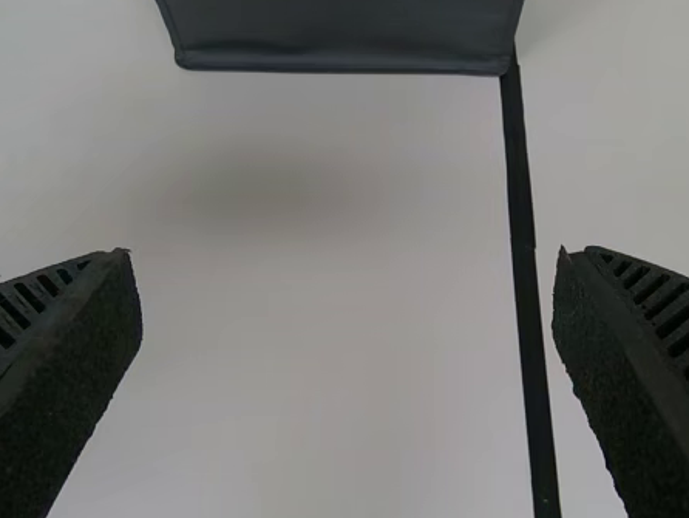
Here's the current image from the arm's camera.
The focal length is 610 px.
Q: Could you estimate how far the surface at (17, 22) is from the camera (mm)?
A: 563 millimeters.
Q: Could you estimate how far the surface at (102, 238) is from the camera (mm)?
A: 477 millimeters.
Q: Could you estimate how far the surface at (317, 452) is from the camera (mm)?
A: 411 millimeters.
